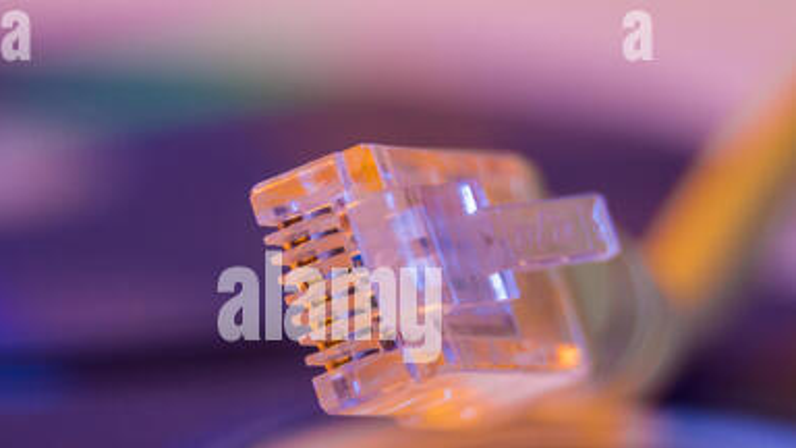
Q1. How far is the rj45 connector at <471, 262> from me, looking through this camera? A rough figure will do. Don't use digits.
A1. ninety millimetres

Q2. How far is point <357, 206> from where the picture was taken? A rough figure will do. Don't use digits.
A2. eighty-eight millimetres

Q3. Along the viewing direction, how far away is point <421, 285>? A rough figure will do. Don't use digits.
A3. eighty-eight millimetres

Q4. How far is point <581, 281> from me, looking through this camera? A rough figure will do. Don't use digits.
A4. one hundred fifteen millimetres

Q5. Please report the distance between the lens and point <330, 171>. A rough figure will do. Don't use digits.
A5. eighty-eight millimetres

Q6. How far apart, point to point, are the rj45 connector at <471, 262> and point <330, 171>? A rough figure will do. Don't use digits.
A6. eight millimetres

